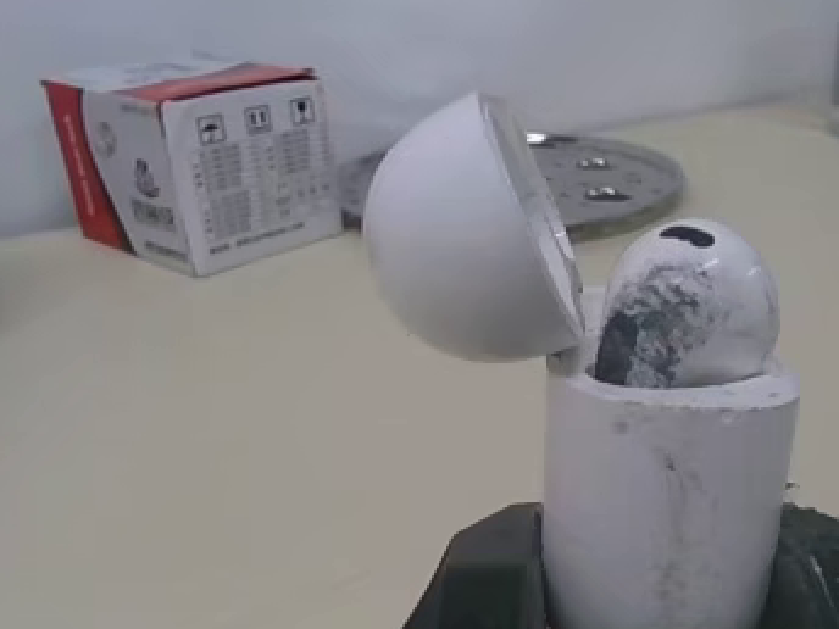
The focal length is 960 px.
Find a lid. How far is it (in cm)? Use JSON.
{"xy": [464, 232], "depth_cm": 7.2}
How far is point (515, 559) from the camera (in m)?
0.081
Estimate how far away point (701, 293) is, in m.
0.074
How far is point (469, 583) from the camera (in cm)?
7.7
